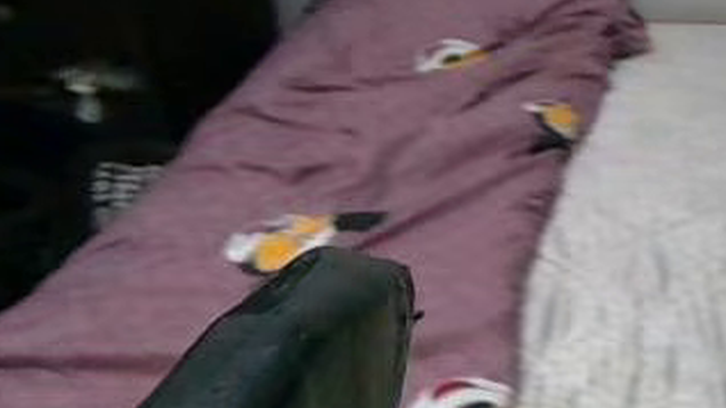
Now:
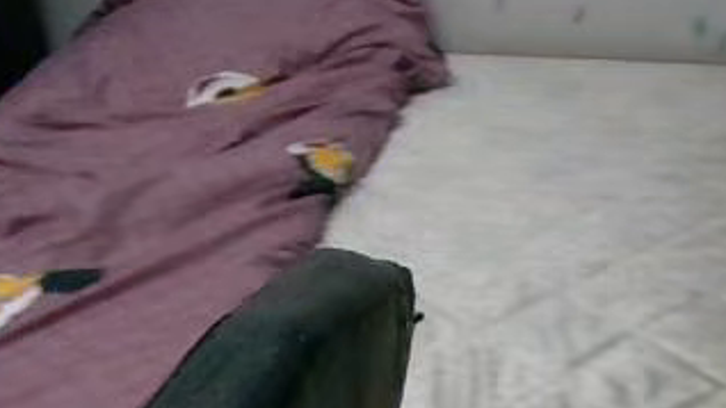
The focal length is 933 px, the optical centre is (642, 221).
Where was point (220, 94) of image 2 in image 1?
[446, 60]
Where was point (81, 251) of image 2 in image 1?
[361, 196]
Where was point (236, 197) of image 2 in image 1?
[484, 150]
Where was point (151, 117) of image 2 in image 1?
[391, 80]
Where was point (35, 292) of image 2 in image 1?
[331, 231]
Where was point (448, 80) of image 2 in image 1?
[649, 47]
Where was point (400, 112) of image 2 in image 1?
[609, 76]
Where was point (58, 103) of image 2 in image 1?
[311, 69]
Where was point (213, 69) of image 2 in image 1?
[438, 37]
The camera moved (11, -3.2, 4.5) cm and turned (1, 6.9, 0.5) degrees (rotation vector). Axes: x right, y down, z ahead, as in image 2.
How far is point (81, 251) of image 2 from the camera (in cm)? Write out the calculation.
Match in image 1: (361, 196)
Lens distortion: small
Corrected for the turn = (361, 196) rotated by (-1, -6.9, -0.5) degrees = (233, 215)
Parallax in x = 233 − 81 = 152 px
Pixels from centre = 233 − 642 = -409 px
Depth = (focal length × move right − pixels from centre × move ahead) ÷ parallax = (933 × 11 − (-409) × 4.5) ÷ 152 = (10263 − (-1840.5)) ÷ 152 = 12103.5 ÷ 152 = 79.6 cm
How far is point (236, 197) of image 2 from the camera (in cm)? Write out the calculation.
Match in image 1: (484, 150)
Lens distortion: small
Corrected for the turn = (484, 150) rotated by (-1, -6.9, -0.5) degrees = (365, 167)
Parallax in x = 365 − 236 = 129 px
Pixels from centre = 365 − 642 = -277 px
Depth = (focal length × move right − pixels from centre × move ahead) ÷ parallax = (933 × 11 − (-277) × 4.5) ÷ 129 = (10263 − (-1246.5)) ÷ 129 = 11509.5 ÷ 129 = 89.2 cm
